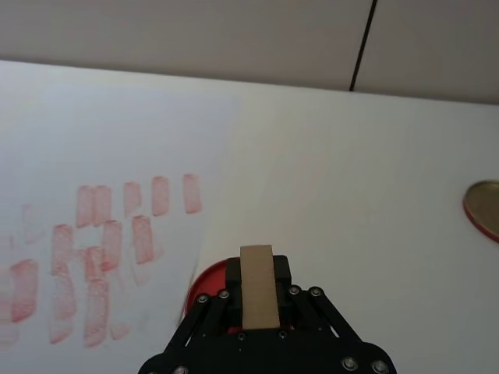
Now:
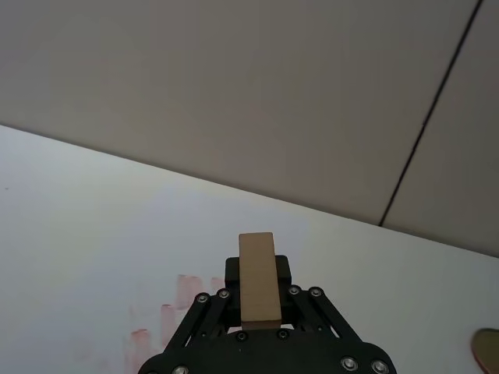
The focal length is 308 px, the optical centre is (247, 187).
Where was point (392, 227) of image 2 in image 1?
[365, 90]
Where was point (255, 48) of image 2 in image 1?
out of view
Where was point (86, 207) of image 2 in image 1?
out of view
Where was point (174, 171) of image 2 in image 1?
[77, 67]
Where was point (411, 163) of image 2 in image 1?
out of view
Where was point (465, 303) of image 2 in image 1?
[452, 162]
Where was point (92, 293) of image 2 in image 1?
out of view
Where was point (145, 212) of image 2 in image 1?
[35, 119]
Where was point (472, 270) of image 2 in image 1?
[461, 124]
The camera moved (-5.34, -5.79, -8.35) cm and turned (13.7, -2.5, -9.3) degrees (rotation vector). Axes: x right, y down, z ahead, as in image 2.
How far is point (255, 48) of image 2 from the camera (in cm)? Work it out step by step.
Same point in image 1: out of view, so can't triangulate
Depth ≈ 34.9 cm
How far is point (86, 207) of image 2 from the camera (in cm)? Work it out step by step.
Same point in image 1: out of view, so can't triangulate
Depth ≈ 39.7 cm
